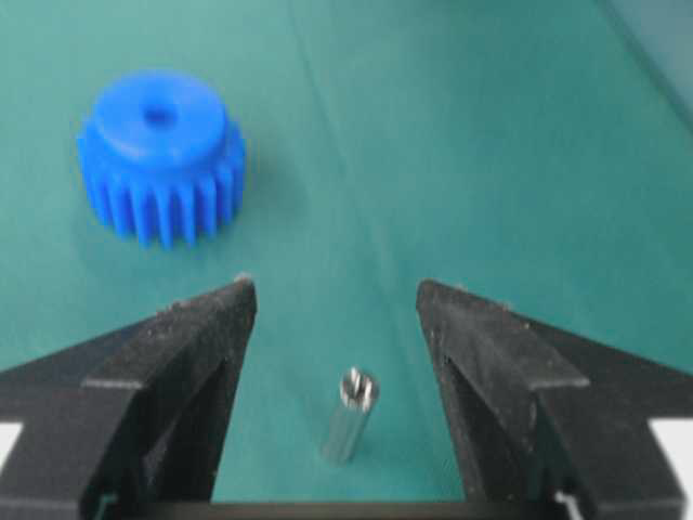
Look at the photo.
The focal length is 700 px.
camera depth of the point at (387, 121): 0.353m
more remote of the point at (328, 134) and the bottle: can't see any bottle
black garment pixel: not in frame
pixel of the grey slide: not in view
